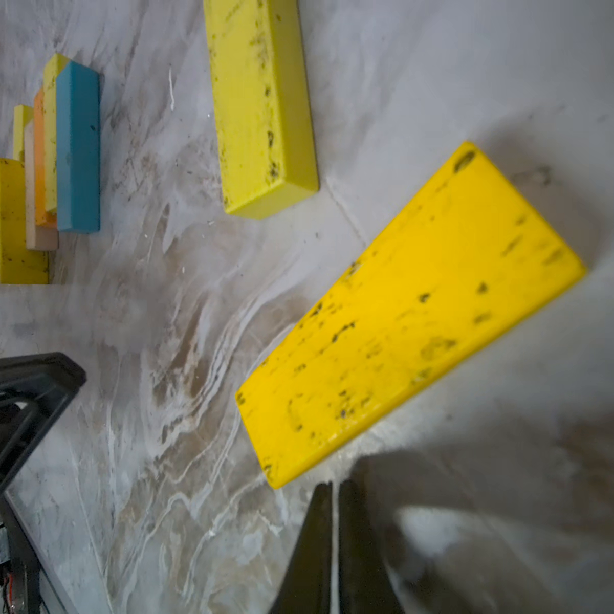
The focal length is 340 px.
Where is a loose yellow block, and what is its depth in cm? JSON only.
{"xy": [411, 313], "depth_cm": 6.9}
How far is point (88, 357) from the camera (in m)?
0.230
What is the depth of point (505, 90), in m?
0.071
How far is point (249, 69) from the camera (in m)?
0.099
